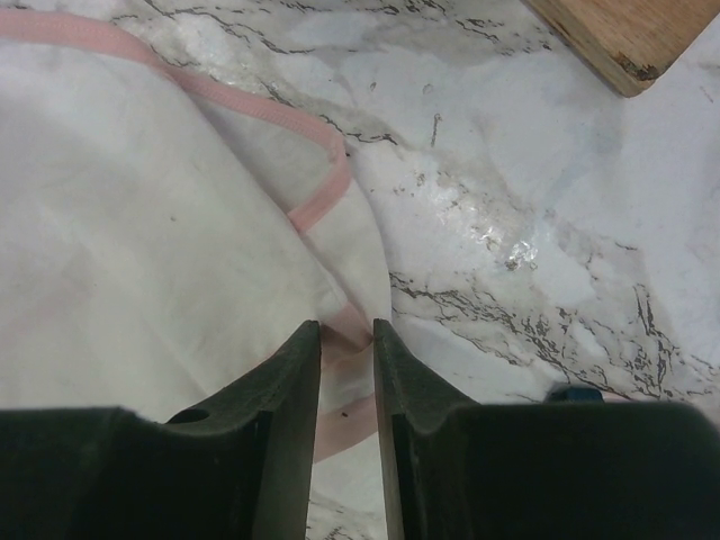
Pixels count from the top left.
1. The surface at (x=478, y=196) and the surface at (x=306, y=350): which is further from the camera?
surface at (x=478, y=196)
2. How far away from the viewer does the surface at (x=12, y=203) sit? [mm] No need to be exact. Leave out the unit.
153
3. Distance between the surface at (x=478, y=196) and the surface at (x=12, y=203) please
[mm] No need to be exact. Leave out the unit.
164
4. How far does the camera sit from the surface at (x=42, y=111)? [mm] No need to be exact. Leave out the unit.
146
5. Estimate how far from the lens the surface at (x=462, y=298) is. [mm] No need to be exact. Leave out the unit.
165
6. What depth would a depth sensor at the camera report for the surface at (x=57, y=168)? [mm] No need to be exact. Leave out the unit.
150
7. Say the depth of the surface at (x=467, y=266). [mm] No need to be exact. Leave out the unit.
163
